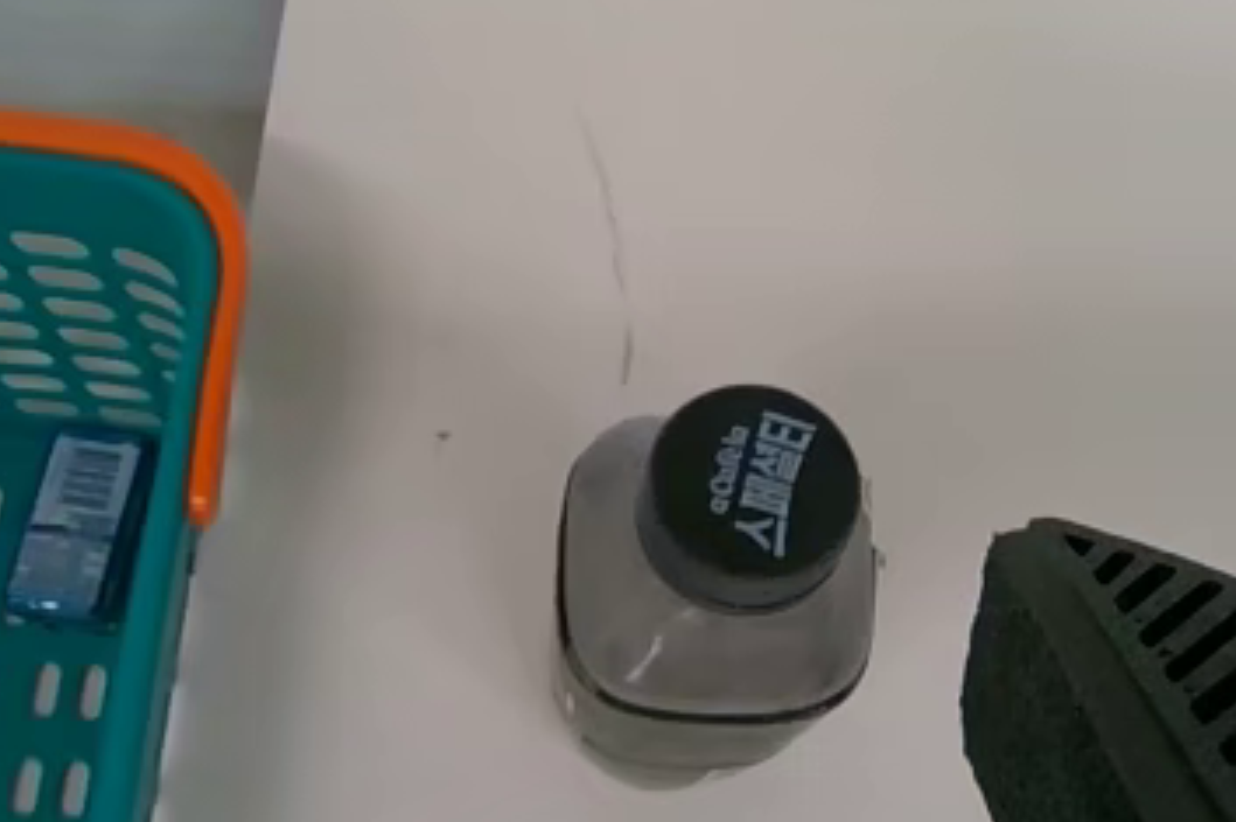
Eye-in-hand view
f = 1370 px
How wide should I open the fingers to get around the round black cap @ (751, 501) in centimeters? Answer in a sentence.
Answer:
The round black cap @ (751, 501) measures 3.7 centimeters across.
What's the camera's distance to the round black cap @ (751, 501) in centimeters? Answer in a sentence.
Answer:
From the look of it, the round black cap @ (751, 501) is 24.2 centimeters from the camera.
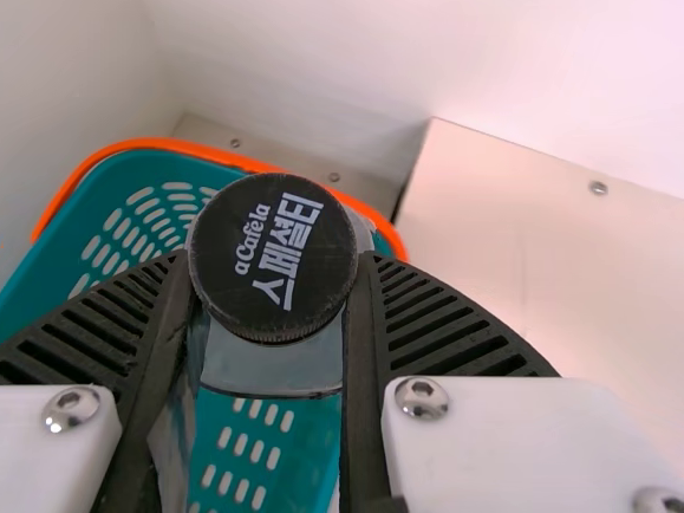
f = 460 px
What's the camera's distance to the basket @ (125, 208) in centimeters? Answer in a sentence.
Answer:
From the look of it, the basket @ (125, 208) is 41.1 centimeters from the camera.
